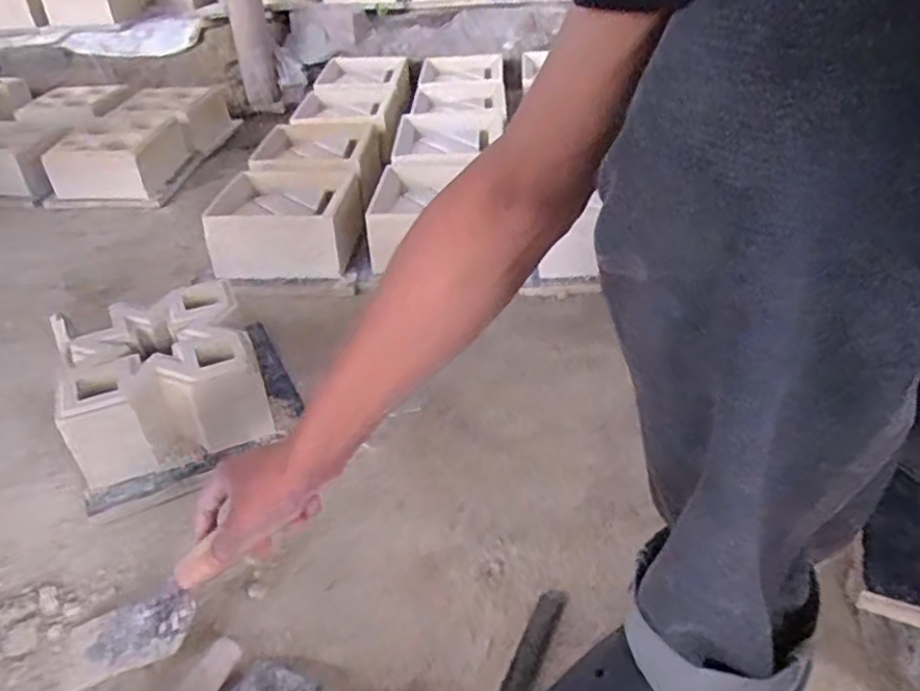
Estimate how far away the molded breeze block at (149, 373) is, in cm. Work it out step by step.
Edges: (54, 422), (258, 361)
True size ≈ 24.8 cm
Apparent size = √((258 − 54)² + (422 − 361)²) = 213 px
Focal length ≈ 690 px
Depth = focal length × true size / apparent size = 690 × 24.8 / 213 = 80.3 cm
